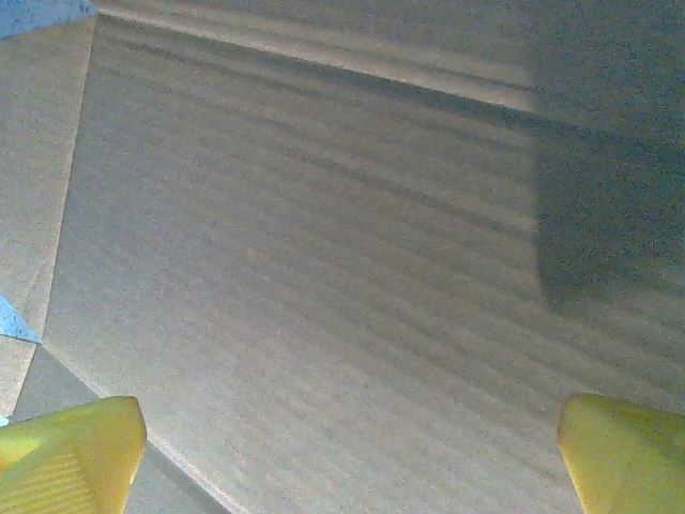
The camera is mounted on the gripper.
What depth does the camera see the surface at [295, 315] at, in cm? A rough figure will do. 14 cm.
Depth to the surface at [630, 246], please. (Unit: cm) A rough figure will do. 10 cm.
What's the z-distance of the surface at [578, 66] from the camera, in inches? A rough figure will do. 4 in.
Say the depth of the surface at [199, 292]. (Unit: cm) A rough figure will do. 16 cm.
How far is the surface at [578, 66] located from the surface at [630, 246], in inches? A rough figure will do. 2 in.
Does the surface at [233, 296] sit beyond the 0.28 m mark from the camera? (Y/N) N.
